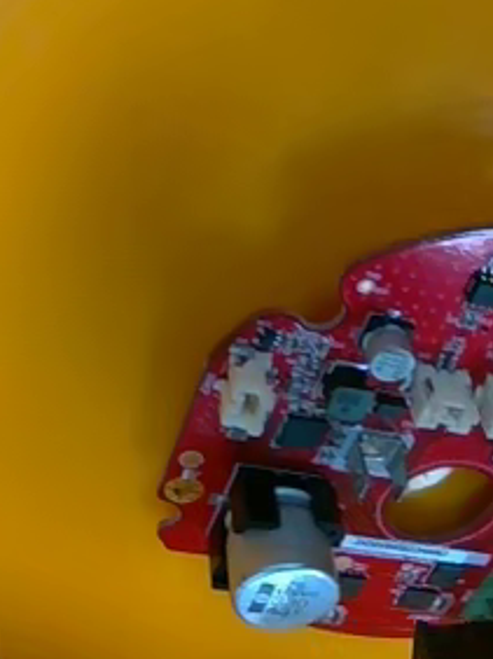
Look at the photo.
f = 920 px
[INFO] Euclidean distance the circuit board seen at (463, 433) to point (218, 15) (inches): 3
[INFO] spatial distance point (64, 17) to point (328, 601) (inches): 4
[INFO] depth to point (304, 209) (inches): 5
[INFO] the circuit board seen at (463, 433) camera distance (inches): 5
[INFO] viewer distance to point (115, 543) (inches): 6
